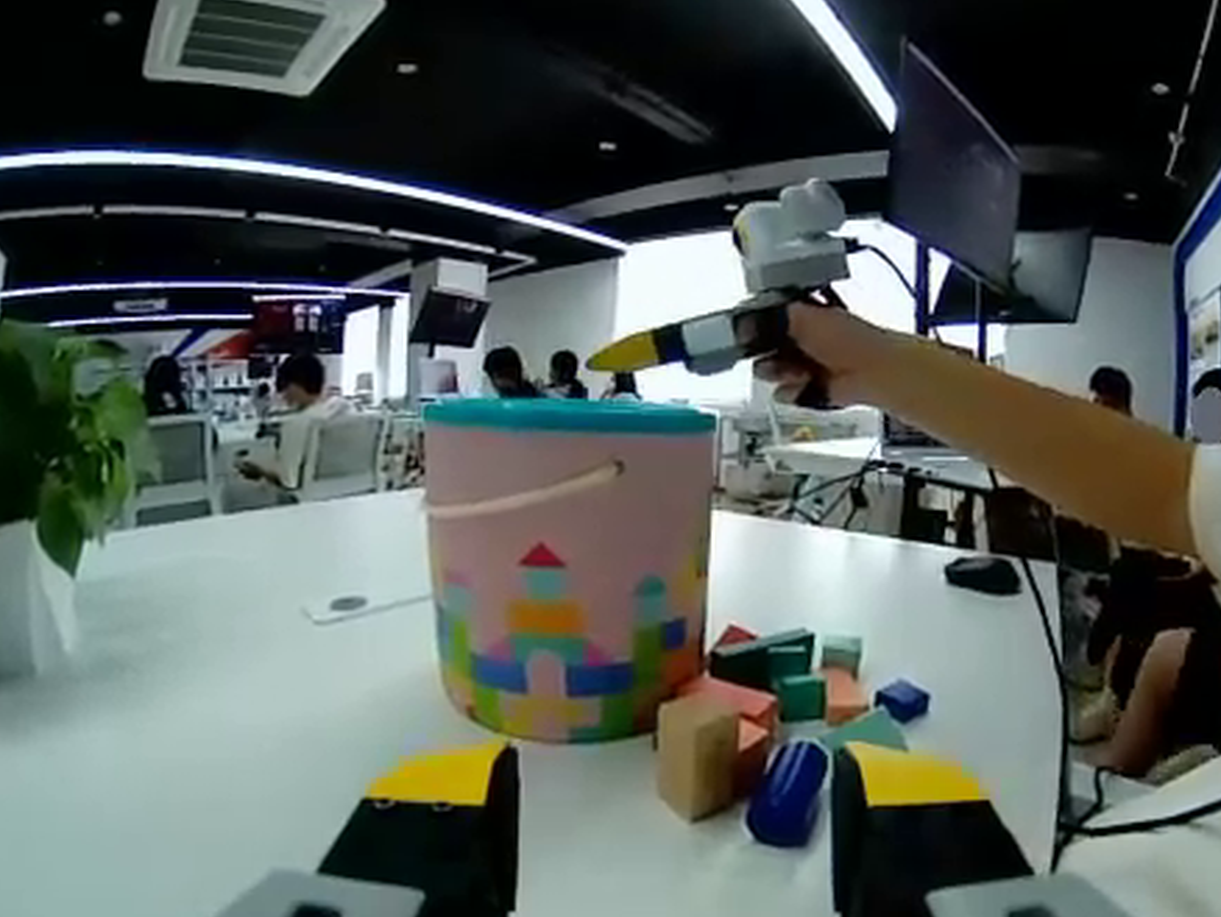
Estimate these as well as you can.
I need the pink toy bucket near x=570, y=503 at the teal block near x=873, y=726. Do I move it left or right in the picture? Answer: right
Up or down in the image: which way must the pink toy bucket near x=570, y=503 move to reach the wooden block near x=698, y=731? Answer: down
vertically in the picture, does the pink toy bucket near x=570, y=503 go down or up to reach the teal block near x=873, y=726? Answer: down
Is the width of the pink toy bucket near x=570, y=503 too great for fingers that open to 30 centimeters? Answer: no
